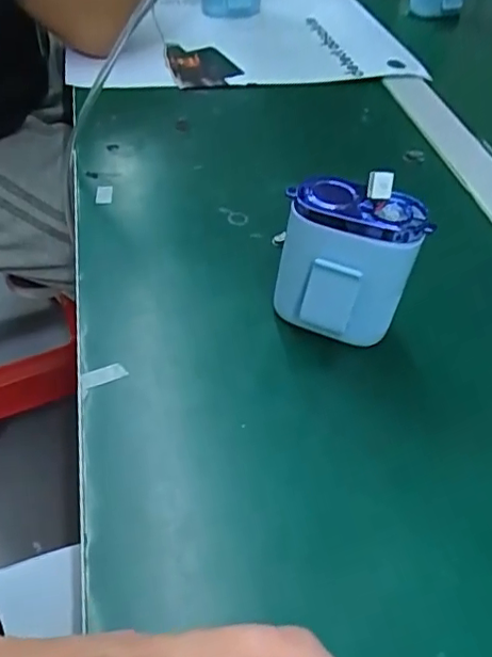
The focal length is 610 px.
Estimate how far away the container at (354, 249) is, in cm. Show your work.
Edges: (370, 172), (370, 346)
True size ≈ 9.2 cm
Size in pixels = 346 − 172 = 174 px
Distance from the camera = focal length × true size ÷ size in pixels = 610 × 9.2 ÷ 174 = 32.3 cm
